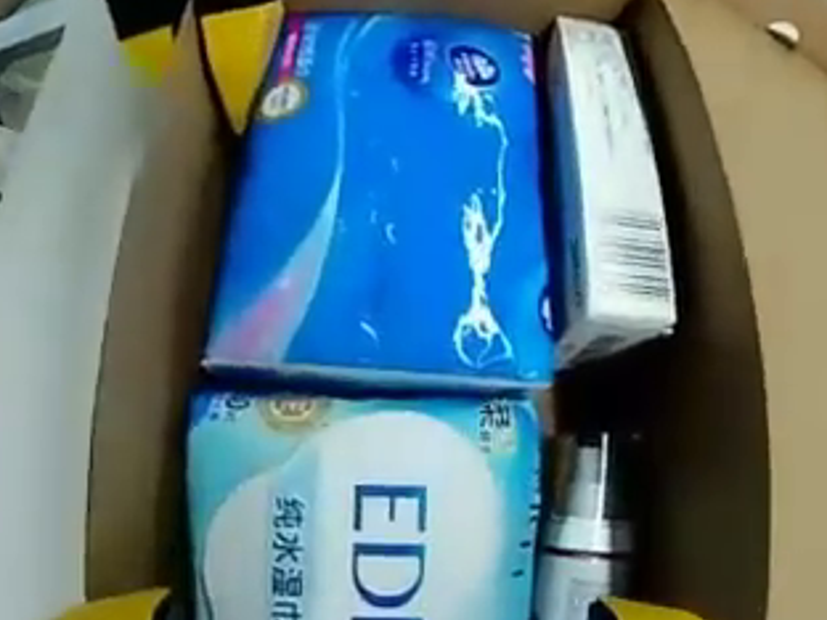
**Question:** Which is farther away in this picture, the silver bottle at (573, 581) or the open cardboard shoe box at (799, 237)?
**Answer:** The silver bottle

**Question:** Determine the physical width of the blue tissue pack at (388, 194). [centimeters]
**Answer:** ~9.7 centimeters

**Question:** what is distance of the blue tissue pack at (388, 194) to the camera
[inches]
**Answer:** ~6.3 inches

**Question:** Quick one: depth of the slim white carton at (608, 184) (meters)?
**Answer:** ~0.152 meters

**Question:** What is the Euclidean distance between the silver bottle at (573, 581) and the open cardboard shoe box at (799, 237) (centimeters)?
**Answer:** ~12.8 centimeters

